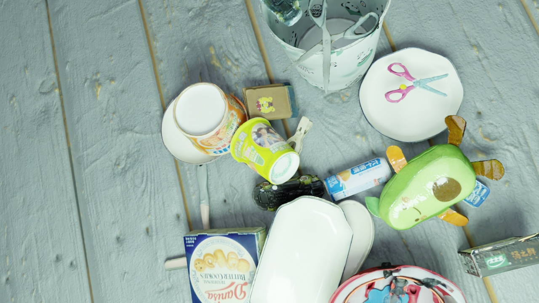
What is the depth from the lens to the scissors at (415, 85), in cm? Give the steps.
Opposite edges: (386, 92), (446, 95)
Physical size across the line of sight ≈ 12.4 cm
Apparent size = √((446 - 386)² + (95 - 92)²) = 60 px
Focal length ≈ 390 px
Depth = focal length · physical size / apparent size = 390 · 12.4 / 60 = 80.6 cm
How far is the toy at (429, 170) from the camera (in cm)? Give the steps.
Opposite edges: (466, 122), (387, 224)
Physical size across the line of sight ≈ 24.5 cm
Apparent size = √((466 - 387)² + (224 - 122)²) = 129 px
Depth = focal length · physical size / apparent size = 390 · 24.5 / 129 = 74.1 cm
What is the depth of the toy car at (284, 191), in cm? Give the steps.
Opposite edges: (254, 201), (322, 181)
Physical size across the line of sight ≈ 15.4 cm
Apparent size = √((322 - 254)² + (201 - 181)²) = 71 px
Depth = focal length · physical size / apparent size = 390 · 15.4 / 71 = 84.6 cm
